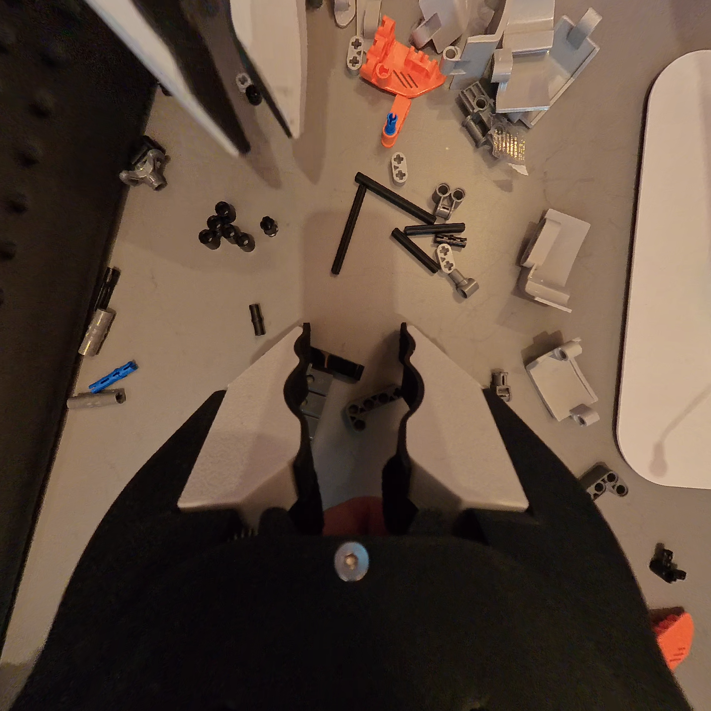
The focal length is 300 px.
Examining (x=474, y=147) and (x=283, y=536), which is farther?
(x=474, y=147)

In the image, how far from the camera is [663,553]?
15.9cm

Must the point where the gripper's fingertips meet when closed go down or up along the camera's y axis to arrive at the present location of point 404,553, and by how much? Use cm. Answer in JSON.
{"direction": "down", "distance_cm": 4.8}

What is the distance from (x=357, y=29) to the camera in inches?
6.04

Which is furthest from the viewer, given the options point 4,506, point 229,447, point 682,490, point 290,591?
point 682,490

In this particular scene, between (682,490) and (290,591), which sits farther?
(682,490)

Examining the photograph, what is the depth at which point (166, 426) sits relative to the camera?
0.16 m

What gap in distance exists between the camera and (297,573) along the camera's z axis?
4.8cm

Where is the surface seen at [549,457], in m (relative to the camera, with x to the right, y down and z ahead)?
(0.047, 0.025, 0.072)

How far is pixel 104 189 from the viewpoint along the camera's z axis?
0.14 meters

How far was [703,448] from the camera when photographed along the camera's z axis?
15.8 centimetres

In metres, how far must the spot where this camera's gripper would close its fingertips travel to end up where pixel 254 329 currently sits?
0.05

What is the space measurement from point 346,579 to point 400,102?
0.634 ft

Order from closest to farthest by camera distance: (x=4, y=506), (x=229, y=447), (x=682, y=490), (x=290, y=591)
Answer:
1. (x=290, y=591)
2. (x=229, y=447)
3. (x=4, y=506)
4. (x=682, y=490)

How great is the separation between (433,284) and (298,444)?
117 millimetres

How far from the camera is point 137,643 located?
0.134 feet

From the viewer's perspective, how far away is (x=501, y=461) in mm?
71

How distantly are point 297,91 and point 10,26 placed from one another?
15.9cm

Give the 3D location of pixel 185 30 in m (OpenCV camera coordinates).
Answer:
(-0.045, -0.086, 0.079)

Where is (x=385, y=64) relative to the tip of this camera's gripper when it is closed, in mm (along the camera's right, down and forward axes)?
(15, -134, 0)

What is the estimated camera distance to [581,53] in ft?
0.48

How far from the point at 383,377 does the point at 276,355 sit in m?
0.07

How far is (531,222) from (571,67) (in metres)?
0.08

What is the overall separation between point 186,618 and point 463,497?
2.04 inches

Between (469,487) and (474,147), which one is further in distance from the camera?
(474,147)

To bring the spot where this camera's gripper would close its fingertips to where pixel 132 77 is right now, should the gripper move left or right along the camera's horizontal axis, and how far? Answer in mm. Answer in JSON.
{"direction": "left", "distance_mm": 107}

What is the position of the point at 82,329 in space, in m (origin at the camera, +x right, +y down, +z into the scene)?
(-0.138, -0.013, 0.151)
